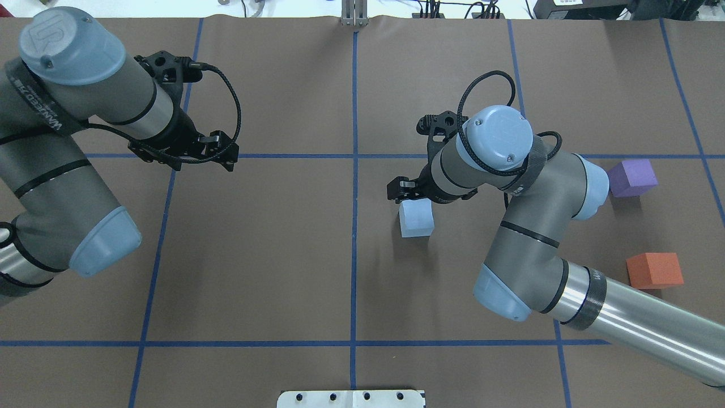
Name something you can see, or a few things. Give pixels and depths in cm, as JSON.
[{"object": "grey aluminium post", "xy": [354, 13], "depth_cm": 99.1}]
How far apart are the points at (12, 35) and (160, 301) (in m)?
0.81
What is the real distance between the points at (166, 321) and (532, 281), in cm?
66.6
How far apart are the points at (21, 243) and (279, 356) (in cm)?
46.9
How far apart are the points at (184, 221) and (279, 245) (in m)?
0.21
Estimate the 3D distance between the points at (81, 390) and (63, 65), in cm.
63.2
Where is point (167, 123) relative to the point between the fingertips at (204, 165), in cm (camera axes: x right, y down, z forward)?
2.5, -3.6, -17.8
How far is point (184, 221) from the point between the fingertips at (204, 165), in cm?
21.9
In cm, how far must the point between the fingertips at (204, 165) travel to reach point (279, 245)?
23.2
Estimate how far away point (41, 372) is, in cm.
73.2
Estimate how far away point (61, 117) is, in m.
0.40
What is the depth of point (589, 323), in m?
0.48
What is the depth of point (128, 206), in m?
0.85
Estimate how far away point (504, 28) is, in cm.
103.5
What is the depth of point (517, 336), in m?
0.77
